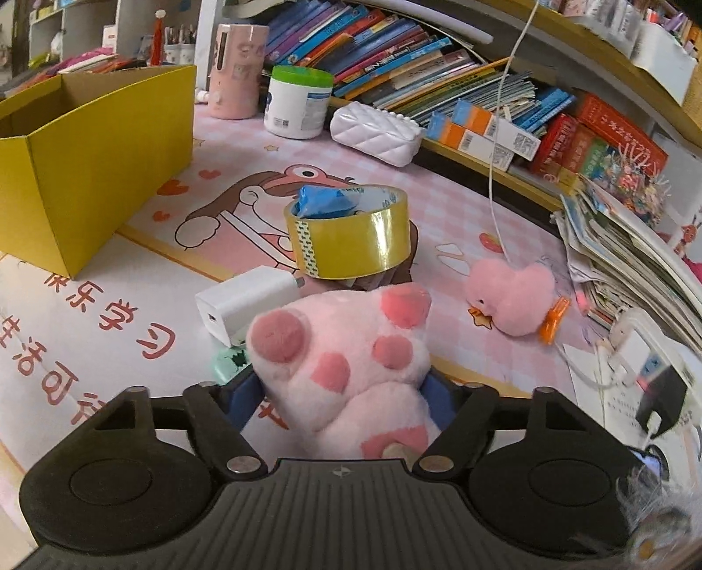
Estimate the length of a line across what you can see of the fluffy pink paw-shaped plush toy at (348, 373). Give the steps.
Real span ≈ 6.5 cm
Endpoints: (261, 380), (429, 368)
Span in the image = √((429 - 261)² + (380 - 368)²) = 168 px
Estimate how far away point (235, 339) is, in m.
0.170
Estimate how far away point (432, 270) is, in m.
0.294
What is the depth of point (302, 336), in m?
0.119
